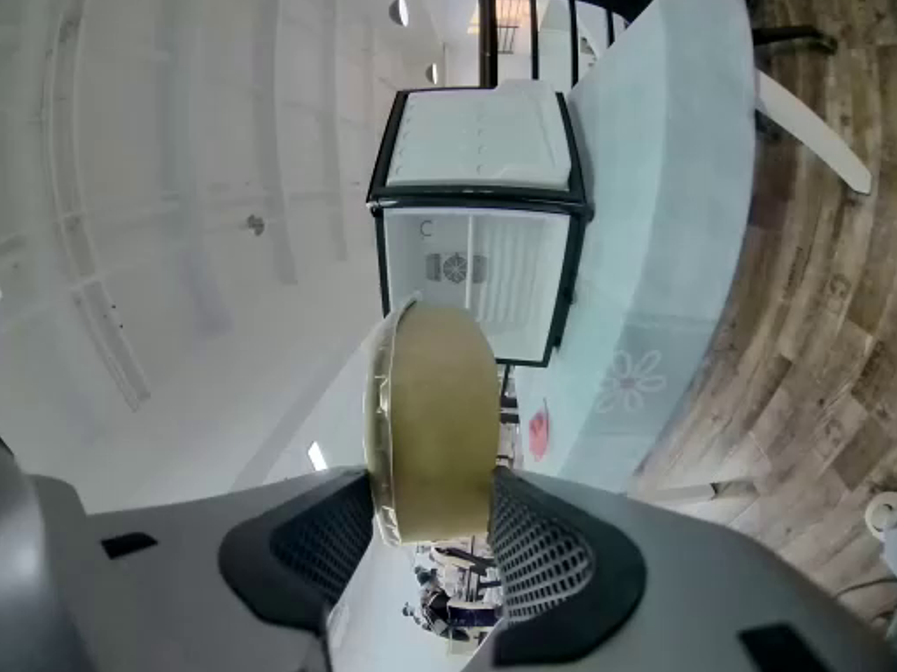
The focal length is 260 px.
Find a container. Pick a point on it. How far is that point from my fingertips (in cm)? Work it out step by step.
Where the fingertips would meet: pixel (417, 460), depth: about 10.7 cm
Container: pixel (435, 415), depth: about 9.4 cm
Ahead = object depth - fingertip depth = 9.4 - 10.7 = -1.3 cm
Right of the fingertips: about 0.8 cm
Down from the fingertips: about -2.4 cm
Distance = sqrt(ahead^2 + right^2 + down^2) = sqrt((-1.3)^2 + 0.8^2 + (-2.4)^2) = 2.8 cm
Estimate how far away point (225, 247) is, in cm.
174.1
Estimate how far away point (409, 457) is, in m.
0.093
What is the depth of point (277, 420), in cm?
148.4
